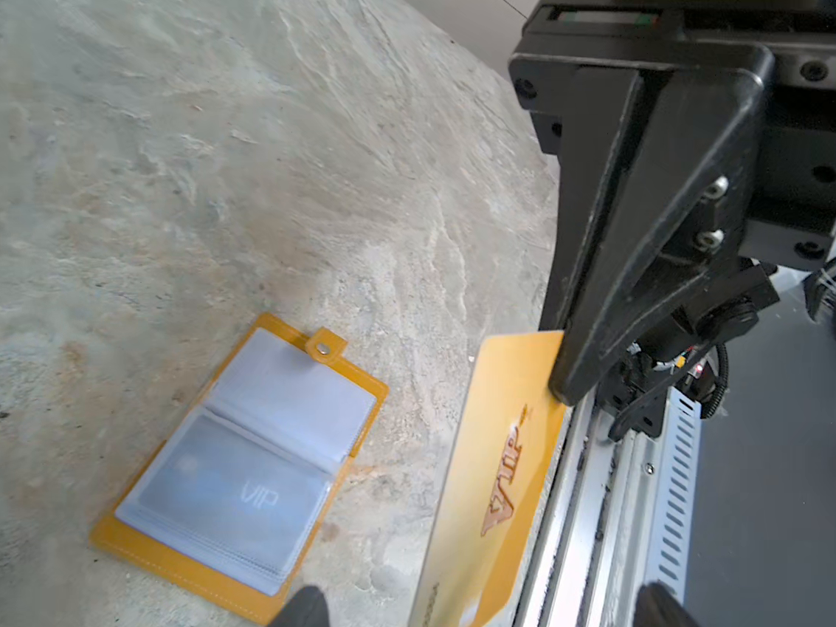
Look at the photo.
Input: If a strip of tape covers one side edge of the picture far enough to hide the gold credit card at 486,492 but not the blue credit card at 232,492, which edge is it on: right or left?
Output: right
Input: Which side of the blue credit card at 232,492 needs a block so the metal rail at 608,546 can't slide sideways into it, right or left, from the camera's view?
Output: right
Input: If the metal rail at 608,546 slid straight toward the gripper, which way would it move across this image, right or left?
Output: left
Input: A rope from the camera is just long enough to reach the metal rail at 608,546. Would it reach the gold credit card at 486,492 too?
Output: yes
